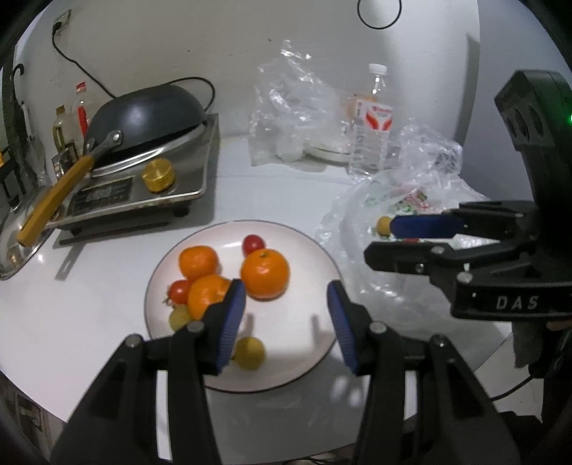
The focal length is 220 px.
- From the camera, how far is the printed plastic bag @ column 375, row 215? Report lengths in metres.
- The depth is 0.301 m.
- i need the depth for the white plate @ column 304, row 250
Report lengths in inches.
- Its depth is about 8.8 in.
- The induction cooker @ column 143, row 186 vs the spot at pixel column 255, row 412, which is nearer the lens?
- The spot at pixel column 255, row 412 is closer to the camera.
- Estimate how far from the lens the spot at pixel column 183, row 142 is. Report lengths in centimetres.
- Looks like 32.1 cm.
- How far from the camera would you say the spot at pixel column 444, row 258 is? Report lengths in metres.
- The depth is 0.082 m.
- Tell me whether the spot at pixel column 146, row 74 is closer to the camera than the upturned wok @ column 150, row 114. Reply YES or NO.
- NO
